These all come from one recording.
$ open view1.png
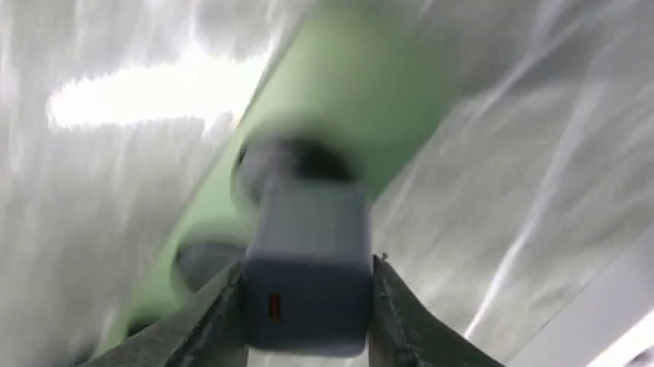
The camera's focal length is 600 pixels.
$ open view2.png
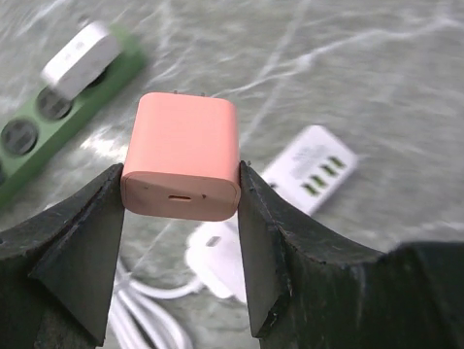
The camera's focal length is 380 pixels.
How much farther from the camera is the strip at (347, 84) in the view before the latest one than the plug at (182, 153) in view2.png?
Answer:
55mm
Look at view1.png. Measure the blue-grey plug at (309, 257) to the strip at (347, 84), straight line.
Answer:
78mm
